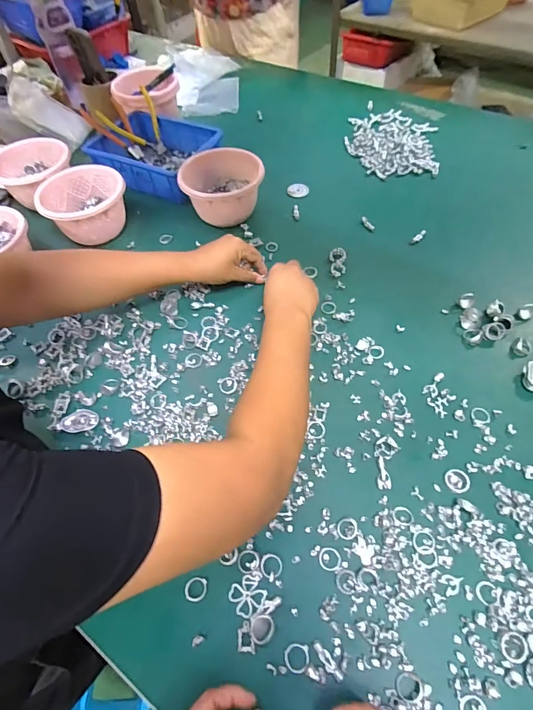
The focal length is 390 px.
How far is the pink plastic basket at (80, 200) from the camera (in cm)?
71.3
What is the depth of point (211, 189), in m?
0.677
